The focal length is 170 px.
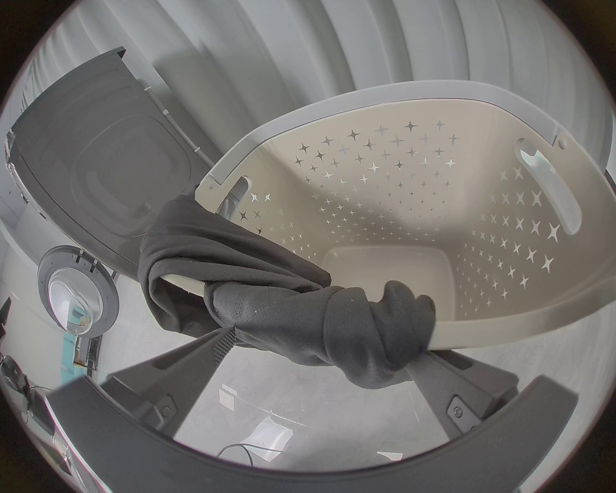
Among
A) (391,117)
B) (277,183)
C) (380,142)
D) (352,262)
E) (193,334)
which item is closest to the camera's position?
(193,334)

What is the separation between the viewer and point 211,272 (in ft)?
0.361

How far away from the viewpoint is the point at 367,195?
30.1cm

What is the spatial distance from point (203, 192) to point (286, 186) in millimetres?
157

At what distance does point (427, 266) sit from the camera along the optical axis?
345mm

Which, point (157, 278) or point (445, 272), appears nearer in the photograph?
point (157, 278)

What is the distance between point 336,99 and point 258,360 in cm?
57.4

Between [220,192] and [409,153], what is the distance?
279 mm

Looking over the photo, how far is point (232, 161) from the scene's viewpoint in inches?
8.69

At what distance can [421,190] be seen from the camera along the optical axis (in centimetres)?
24.9

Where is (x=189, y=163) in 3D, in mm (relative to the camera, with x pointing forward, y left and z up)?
(388, 343, 240)

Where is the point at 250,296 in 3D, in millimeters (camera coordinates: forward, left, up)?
(99, 37, -32)

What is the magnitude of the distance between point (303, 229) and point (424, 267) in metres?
0.304

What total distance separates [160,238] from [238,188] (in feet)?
0.478

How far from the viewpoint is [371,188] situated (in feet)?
0.931

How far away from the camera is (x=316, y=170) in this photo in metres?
0.283

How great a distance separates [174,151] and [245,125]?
0.916 ft

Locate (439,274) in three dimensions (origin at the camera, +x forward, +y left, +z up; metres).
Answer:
(0.322, -0.303, -0.066)

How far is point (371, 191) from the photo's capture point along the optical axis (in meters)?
0.291

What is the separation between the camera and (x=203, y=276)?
10.6 cm

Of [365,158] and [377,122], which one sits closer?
[377,122]

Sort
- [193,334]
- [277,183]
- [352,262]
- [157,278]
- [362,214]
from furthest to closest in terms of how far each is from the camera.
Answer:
[352,262] > [362,214] > [277,183] > [193,334] > [157,278]

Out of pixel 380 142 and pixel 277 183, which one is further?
pixel 277 183
